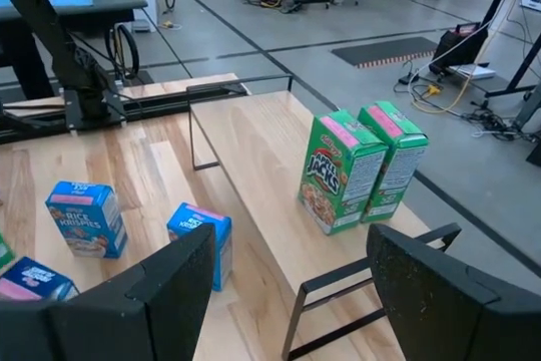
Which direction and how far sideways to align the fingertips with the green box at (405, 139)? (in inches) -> right 5.0 inches
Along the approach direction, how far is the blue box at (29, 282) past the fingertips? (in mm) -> 178 millimeters
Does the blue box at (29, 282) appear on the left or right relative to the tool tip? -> left
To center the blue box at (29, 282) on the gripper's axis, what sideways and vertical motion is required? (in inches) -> left 9.9 inches, then down 6.2 inches
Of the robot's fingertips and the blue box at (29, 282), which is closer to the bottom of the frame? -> the blue box at (29, 282)
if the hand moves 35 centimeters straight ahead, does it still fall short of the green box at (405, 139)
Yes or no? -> no
